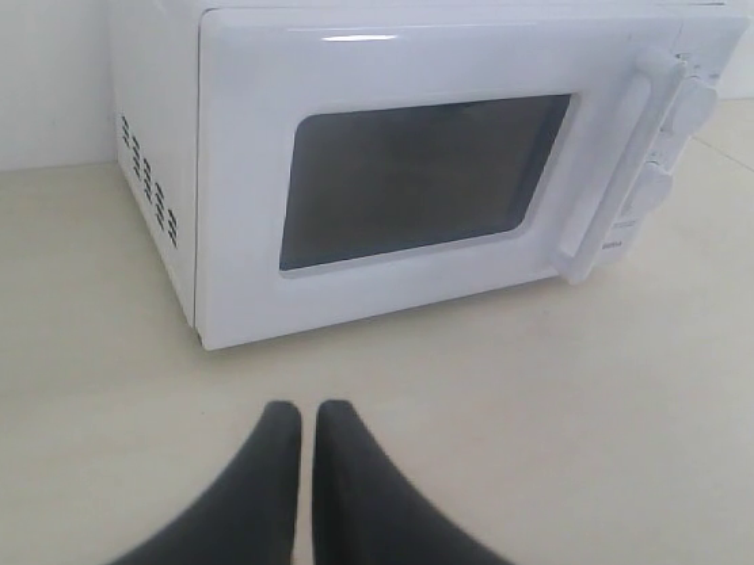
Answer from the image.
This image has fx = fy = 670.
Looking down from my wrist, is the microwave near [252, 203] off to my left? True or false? true
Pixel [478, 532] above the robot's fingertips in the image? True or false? false
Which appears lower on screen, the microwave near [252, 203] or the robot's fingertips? the robot's fingertips
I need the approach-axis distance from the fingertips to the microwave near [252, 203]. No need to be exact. 32 centimeters
